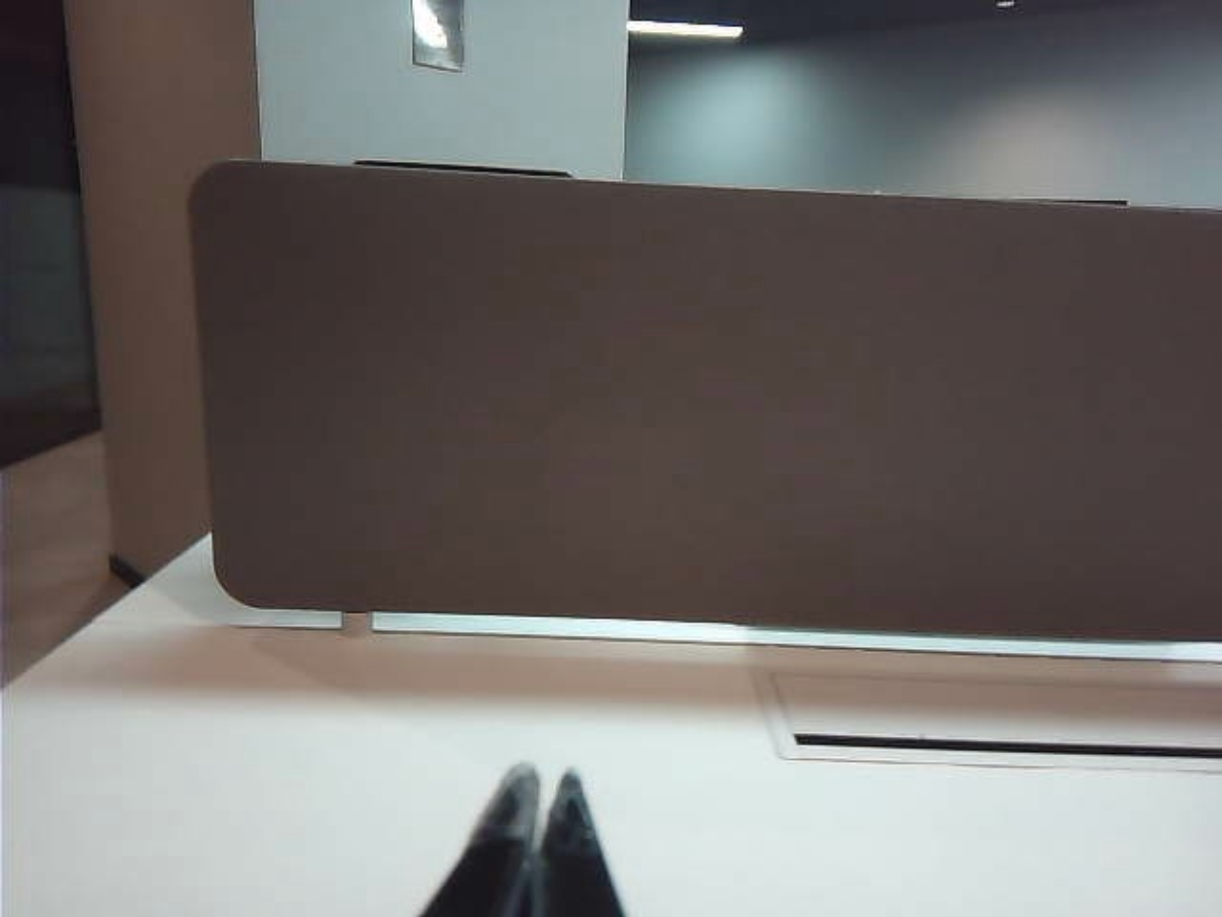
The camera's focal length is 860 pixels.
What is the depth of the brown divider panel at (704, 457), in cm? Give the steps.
True span ≈ 31.9 cm
Edge pixels: (698, 620), (715, 190)
Span in pixels = √((715 - 698)² + (620 - 190)²) = 430 px
Distance from the camera = focal length · true span / span in pixels = 860 · 31.9 / 430 = 63.8 cm
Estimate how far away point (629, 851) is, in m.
0.45
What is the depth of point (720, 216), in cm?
57.7
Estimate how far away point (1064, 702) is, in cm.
63.1
